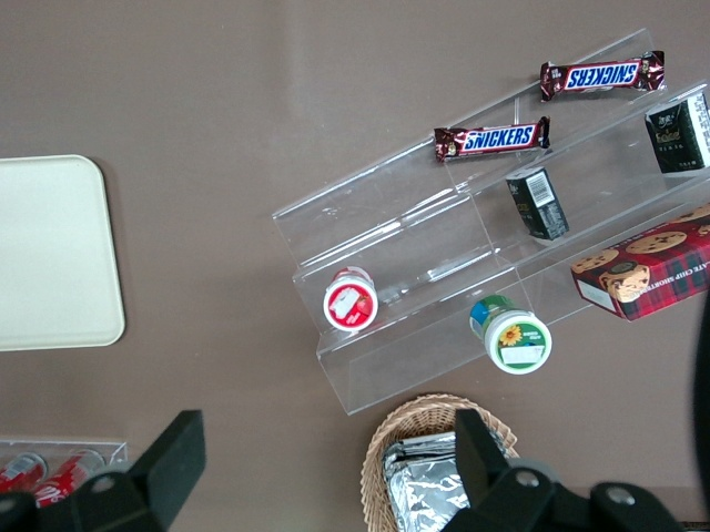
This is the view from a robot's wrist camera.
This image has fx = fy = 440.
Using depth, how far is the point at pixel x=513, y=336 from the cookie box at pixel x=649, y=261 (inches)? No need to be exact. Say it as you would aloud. Five inches.
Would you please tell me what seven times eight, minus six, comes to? Fifty
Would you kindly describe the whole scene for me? Various packaged items, including candy bars, small boxes and tubs, are set on and around a clear plastic organizer on a brownish-grey surface. A pale tray lies to the left, and a woven basket holding a silvery package sits near the bottom. Dark gripper parts are visible along the lower edge.
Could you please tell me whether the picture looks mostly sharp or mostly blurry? Mostly sharp
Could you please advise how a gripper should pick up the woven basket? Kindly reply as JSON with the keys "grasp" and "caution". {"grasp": "pinch the woven rim from above", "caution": "keep it level so the contents do not spill"}
